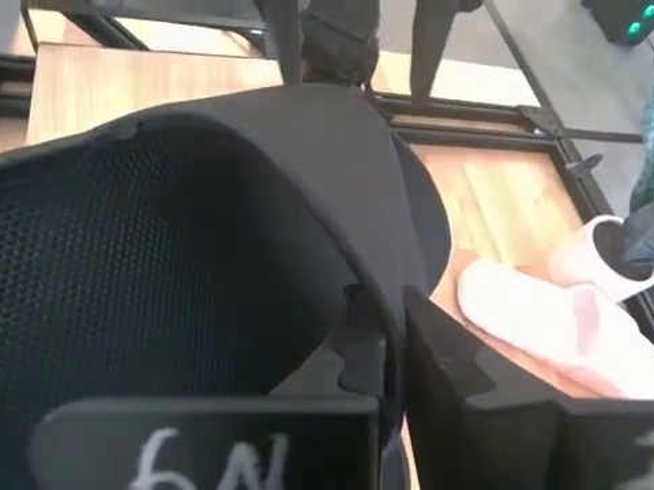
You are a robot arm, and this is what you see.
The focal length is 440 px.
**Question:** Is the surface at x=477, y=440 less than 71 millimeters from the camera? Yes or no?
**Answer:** yes

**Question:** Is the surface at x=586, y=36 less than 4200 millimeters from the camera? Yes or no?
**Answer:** yes

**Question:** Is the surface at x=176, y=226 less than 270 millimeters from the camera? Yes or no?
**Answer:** yes

